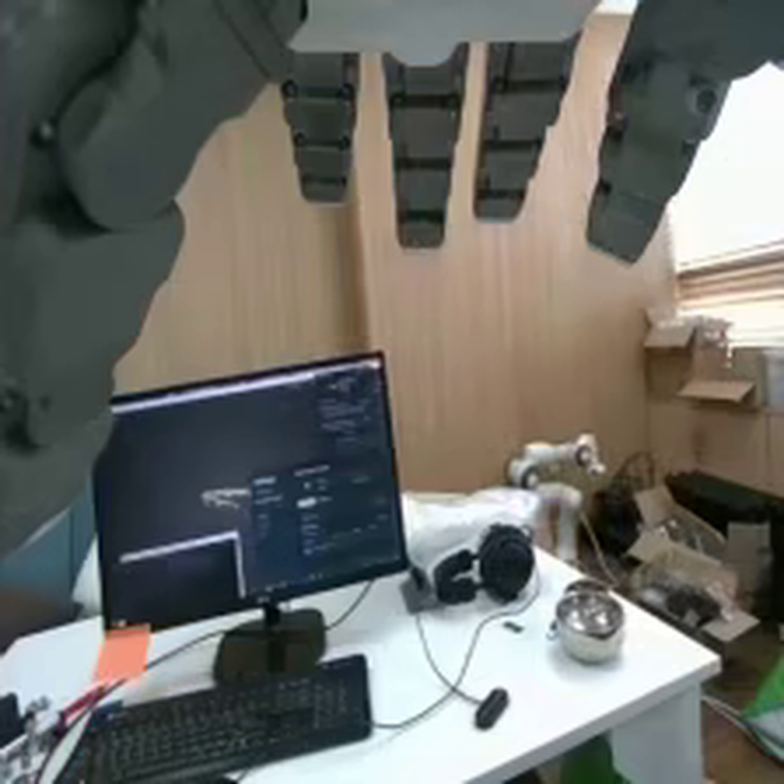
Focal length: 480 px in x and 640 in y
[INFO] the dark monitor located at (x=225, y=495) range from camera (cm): 87.6
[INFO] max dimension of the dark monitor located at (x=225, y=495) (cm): 52.7
